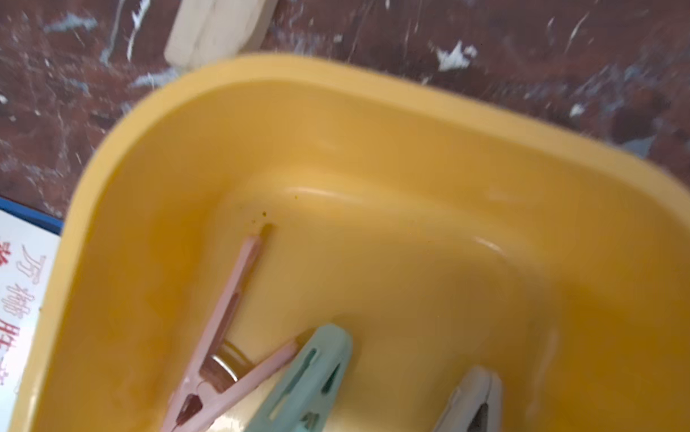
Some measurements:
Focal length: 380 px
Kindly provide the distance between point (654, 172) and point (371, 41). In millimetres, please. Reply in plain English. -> A string stretched from point (654, 172) to point (371, 41) would measure 108 millimetres.
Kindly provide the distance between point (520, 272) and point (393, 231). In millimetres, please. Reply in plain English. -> A string stretched from point (520, 272) to point (393, 231) would measure 49 millimetres.
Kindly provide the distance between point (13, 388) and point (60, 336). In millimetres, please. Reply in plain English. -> A string stretched from point (13, 388) to point (60, 336) would measure 96 millimetres.
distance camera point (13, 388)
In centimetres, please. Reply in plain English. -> Point (13, 388) appears at a camera distance of 14.4 centimetres.
